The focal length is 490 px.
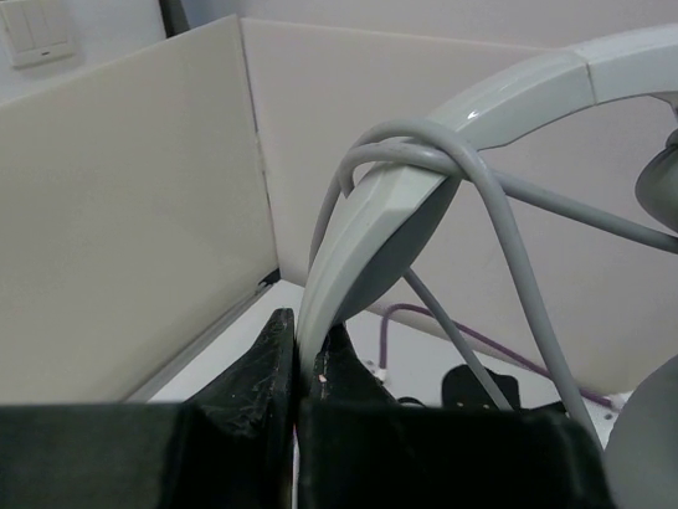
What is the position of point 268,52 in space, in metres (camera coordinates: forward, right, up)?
(0.835, -0.119, 0.342)

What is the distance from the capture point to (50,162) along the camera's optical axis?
0.62m

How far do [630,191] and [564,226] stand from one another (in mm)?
104

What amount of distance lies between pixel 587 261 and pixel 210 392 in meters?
0.75

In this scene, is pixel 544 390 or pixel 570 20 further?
pixel 544 390

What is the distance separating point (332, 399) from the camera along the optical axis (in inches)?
3.26

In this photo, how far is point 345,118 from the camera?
82.8 centimetres

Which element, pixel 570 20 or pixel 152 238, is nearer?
pixel 570 20

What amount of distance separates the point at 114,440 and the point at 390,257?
8.8 cm

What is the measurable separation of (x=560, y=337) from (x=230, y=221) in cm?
63.9

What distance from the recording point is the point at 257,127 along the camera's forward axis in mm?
948

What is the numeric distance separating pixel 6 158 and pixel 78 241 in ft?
0.50

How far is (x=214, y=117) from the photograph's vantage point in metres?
0.84

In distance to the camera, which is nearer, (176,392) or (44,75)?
(44,75)

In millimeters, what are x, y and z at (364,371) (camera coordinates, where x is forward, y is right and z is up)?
(98, 5, -24)

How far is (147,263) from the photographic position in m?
0.81

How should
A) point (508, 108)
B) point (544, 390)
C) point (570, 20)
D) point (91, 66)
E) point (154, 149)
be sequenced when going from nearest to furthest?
point (508, 108)
point (570, 20)
point (91, 66)
point (154, 149)
point (544, 390)

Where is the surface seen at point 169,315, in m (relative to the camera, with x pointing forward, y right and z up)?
(0.896, -0.315, -0.114)

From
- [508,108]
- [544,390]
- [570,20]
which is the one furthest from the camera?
[544,390]

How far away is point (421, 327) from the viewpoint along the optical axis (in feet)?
3.22

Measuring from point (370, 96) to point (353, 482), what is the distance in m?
0.79

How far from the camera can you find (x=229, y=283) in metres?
1.02

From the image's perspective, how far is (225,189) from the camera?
36.25 inches
